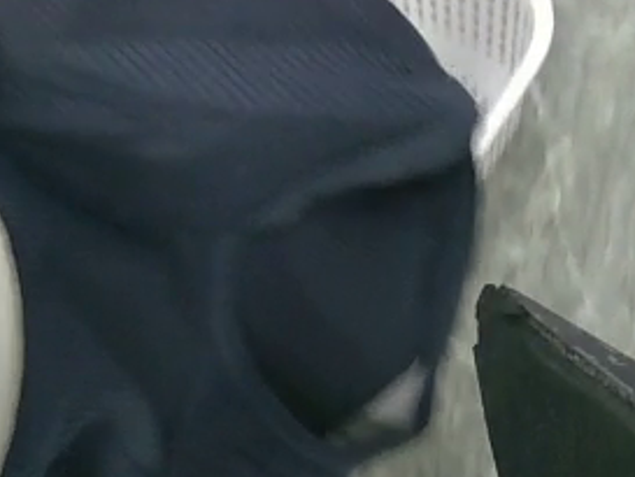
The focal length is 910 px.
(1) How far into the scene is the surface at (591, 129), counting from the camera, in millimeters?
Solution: 577
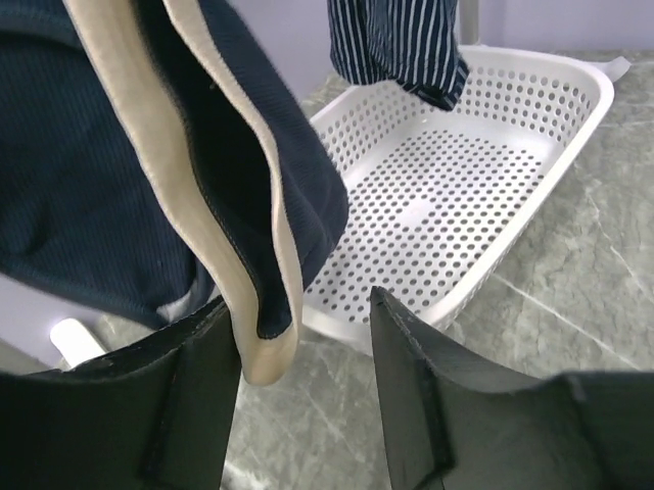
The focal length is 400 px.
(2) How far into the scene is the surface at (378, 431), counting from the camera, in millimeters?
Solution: 286
